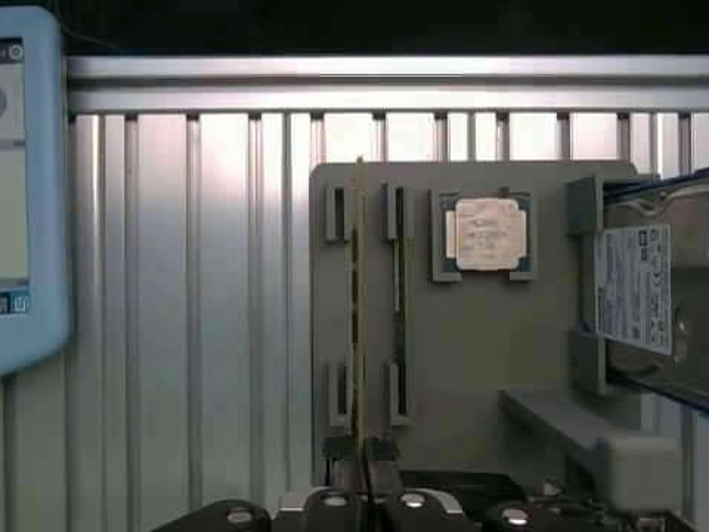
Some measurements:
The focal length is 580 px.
Input: Distance of the square silver processor chip at pixel (486, 234) from camera < 7.4 in? Write 1 for yes and 0 for no.
Output: 0
Input: Give me the depth of the grey parts tray at pixel (498, 367).
Output: 14.7 in
Input: Along the viewing direction, how far away is the propped hard drive at pixel (675, 284)?
Output: 10.8 in
Input: At what distance from the camera does the point at (612, 444) appear?
Output: 9.5 in
Input: please estimate depth for the point at (505, 195)
Output: 14.4 in
Input: Is it more than 30 in from the camera to the point at (331, 228)? Write 1 for yes and 0 for no.
Output: 0
Input: Tell me the distance from the camera to the point at (409, 61).
Output: 14.8 in
